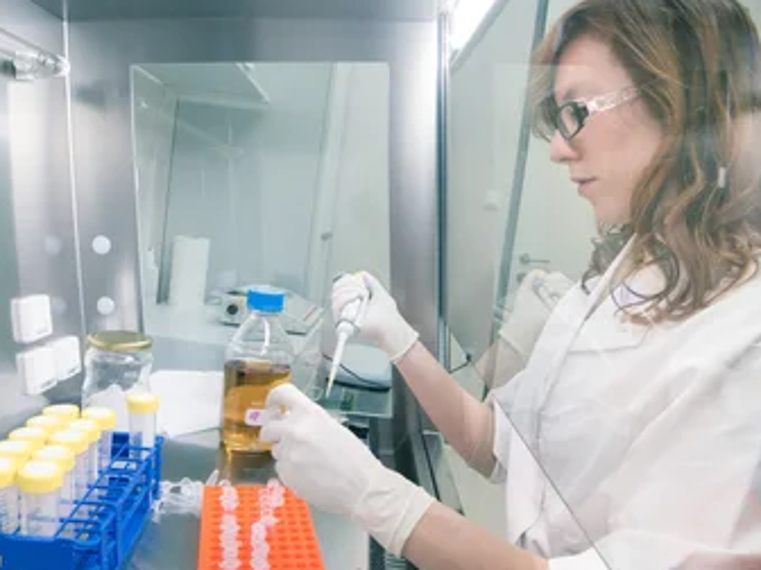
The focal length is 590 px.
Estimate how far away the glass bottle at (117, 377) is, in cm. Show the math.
Endpoints: (119, 330), (119, 428)
Physical size ≈ 21.3 cm
Size in pixels = 428 − 330 = 98 px
Distance = focal length × physical size / size in pixels = 590 × 21.3 / 98 = 128.2 cm
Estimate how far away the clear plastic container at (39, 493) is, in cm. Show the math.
Endpoints: (38, 458), (38, 536)
Physical size ≈ 9.4 cm
Size in pixels = 536 − 458 = 78 px
Distance = focal length × physical size / size in pixels = 590 × 9.4 / 78 = 71.1 cm
